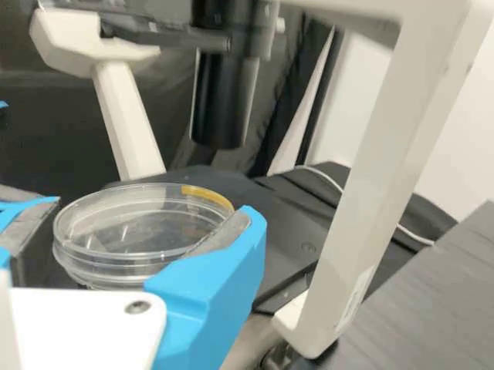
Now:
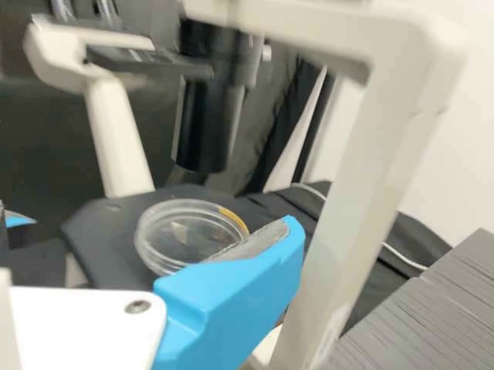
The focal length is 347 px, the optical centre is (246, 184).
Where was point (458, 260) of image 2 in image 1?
[470, 231]
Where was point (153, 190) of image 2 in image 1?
[164, 171]
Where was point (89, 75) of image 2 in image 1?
[97, 57]
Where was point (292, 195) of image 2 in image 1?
[297, 177]
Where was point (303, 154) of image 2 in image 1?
[307, 136]
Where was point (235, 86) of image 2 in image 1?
[251, 58]
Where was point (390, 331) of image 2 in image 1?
[408, 298]
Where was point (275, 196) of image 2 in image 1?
[280, 179]
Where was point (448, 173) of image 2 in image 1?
[453, 148]
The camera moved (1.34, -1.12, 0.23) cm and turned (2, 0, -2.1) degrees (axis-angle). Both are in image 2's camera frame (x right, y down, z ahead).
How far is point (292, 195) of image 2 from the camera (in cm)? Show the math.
Match in image 1: (297, 177)
Lens distortion: small
Corrected for the turn = (297, 177) rotated by (-2, 0, 2.1) degrees = (297, 191)
Shift in x = 297 − 292 = 5 px, too small to triangulate
Depth ≈ 86.4 cm
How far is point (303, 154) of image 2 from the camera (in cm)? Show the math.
Match in image 1: (307, 136)
Lens distortion: small
Corrected for the turn = (307, 136) rotated by (-2, 0, 2.1) degrees = (308, 151)
Shift in x = 308 − 303 = 5 px, too small to triangulate
Depth ≈ 101.8 cm
